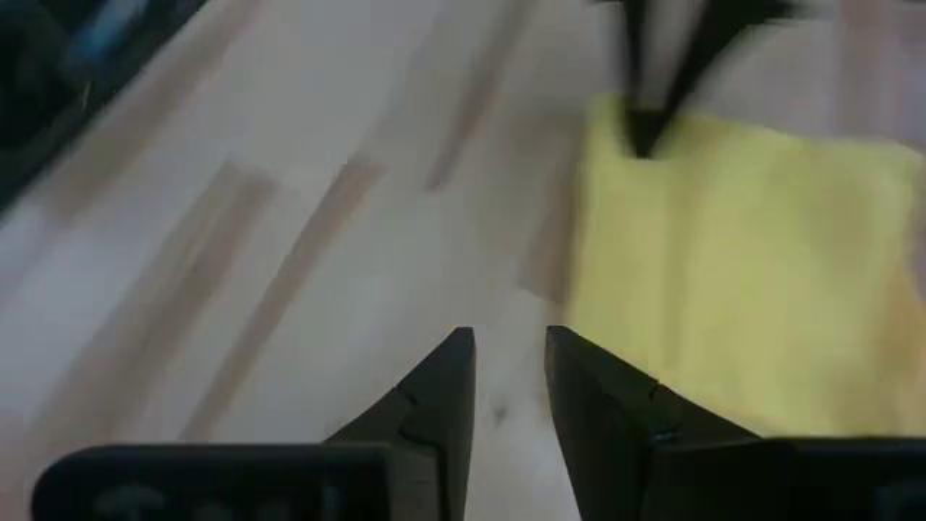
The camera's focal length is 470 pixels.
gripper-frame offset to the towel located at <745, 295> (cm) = 12.5 to the right, 3.8 down, 10.8 forward
